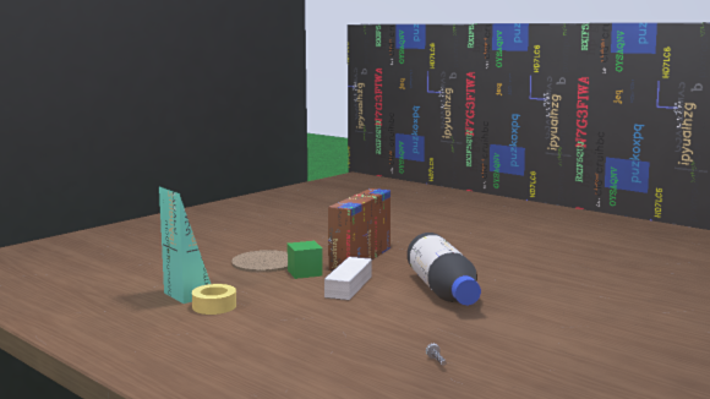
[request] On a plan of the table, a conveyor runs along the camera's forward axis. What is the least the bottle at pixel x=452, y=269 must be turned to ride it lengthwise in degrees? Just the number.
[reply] 12
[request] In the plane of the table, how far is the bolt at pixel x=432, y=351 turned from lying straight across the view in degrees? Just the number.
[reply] 75
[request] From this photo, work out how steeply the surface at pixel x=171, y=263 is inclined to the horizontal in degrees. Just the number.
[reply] 90
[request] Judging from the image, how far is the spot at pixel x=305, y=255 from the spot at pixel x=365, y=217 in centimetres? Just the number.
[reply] 10
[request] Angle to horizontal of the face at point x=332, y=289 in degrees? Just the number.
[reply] 90
